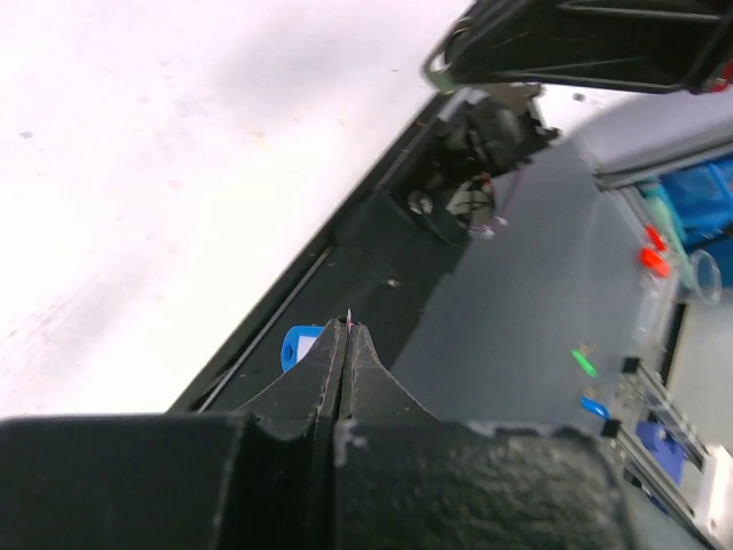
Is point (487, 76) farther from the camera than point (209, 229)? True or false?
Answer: False.
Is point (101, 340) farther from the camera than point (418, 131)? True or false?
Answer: False.
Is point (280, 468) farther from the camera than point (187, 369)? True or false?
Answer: False.
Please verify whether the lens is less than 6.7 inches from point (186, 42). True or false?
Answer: False.
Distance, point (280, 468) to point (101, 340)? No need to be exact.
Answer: 14 inches.
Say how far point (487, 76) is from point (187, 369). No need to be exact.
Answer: 13 inches.
